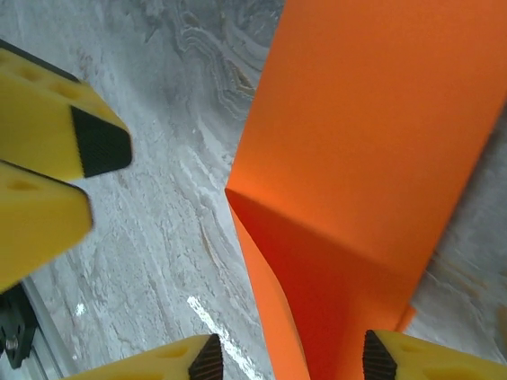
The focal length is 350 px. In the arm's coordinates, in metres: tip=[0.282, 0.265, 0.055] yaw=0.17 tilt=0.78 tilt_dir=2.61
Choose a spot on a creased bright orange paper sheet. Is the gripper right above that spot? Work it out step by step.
Creased bright orange paper sheet: at (382, 94)
Spot straight below the gripper: (361, 315)
Gap right in the picture: about 0.011 m
Gap up in the picture: about 0.077 m
Picture right, in the arm's axes = (cos(yaw), sin(yaw)) = (cos(0.17), sin(0.17)) = (0.986, 0.169)
Picture up, in the arm's axes = (-sin(yaw), cos(yaw)) = (-0.169, 0.986)
Move = gap right * picture right + gap up * picture up = 0.011 * (0.986, 0.169) + 0.077 * (-0.169, 0.986) = (-0.002, 0.078) m
Target = tip + move = (0.282, 0.265) + (-0.002, 0.078) = (0.280, 0.343) m
Length of the move = sqrt((-0.002)^2 + 0.078^2) = 0.078 m
Lined up (within 0.02 m)? 0.078 >= 0.02, so no
